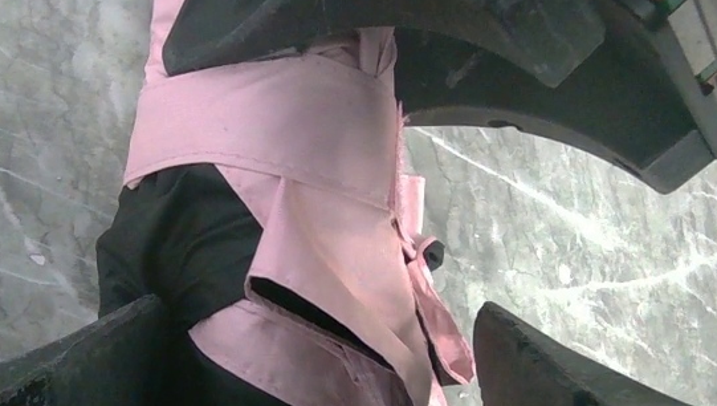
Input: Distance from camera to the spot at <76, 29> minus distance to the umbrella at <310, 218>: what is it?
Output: 5.0 centimeters.
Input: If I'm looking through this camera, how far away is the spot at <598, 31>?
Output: 7.9 centimeters.
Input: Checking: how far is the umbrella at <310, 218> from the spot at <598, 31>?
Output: 6.6 centimeters.
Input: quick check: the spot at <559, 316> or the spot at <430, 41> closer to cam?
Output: The spot at <430, 41>.
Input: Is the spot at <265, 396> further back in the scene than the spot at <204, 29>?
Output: No.
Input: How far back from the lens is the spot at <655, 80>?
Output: 11.0 centimeters.
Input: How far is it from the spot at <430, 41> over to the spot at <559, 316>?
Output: 13.7 centimeters.
